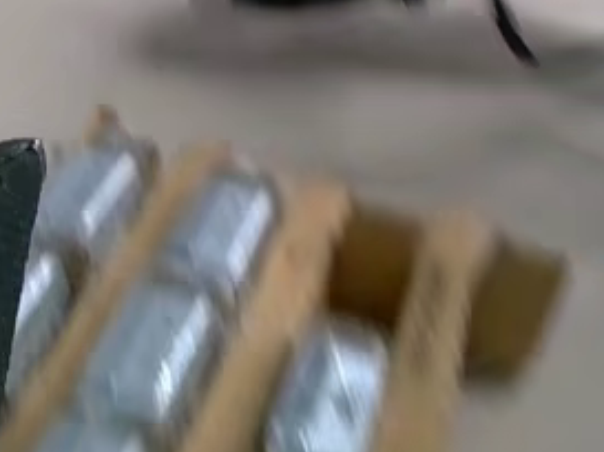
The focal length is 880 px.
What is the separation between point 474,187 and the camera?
1.158 feet

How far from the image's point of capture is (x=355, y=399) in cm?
22.2

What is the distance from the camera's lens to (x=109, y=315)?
0.784 ft

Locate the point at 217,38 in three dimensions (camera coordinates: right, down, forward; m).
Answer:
(-0.041, -0.092, 0.417)

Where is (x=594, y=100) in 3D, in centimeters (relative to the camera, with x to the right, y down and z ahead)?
(13.5, -5.9, 40.4)

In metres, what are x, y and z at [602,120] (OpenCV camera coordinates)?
(0.135, -0.048, 0.393)

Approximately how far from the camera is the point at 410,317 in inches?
10.07

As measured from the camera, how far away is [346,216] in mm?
284

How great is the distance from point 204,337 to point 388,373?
0.165 feet

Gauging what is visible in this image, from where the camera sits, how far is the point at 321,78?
398 millimetres

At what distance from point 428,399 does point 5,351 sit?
0.161 meters

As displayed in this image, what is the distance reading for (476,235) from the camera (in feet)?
0.908

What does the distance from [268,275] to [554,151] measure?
16.9cm

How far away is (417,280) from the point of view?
10.49 inches

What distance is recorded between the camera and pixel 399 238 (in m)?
0.279

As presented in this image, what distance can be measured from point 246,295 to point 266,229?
0.076 ft

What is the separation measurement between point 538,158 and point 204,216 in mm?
172
